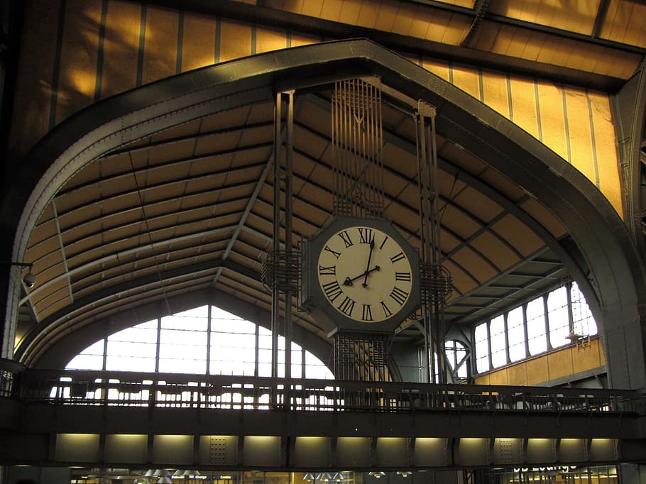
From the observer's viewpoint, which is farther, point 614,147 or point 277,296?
point 614,147

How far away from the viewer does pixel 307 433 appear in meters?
16.5

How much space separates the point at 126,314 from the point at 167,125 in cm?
2877

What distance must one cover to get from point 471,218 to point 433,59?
435 inches

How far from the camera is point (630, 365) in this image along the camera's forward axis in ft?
72.2

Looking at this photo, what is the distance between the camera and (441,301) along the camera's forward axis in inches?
743

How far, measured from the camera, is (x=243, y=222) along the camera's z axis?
39719 millimetres

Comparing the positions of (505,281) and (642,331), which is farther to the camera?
(505,281)

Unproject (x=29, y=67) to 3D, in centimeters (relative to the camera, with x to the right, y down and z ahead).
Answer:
(-731, -434, 1839)

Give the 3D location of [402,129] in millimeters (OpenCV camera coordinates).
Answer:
(2949, -4192, 27500)

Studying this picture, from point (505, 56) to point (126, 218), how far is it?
18455 millimetres

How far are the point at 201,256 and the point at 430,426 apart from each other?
28.4 m

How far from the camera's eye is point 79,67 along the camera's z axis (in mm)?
18812

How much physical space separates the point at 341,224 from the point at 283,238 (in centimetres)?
2108

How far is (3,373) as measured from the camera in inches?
603

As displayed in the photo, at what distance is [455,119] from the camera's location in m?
22.5

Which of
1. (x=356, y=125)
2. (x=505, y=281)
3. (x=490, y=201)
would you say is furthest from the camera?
(x=505, y=281)

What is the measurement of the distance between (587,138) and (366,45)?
7.94 metres

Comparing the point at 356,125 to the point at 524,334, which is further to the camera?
the point at 524,334

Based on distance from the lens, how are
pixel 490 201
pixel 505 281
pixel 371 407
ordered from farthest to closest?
pixel 505 281
pixel 490 201
pixel 371 407

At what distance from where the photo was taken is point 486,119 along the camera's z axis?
2231 cm

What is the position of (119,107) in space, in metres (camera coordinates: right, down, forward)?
(-5.17, -3.42, 18.78)

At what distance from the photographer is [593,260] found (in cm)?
2338
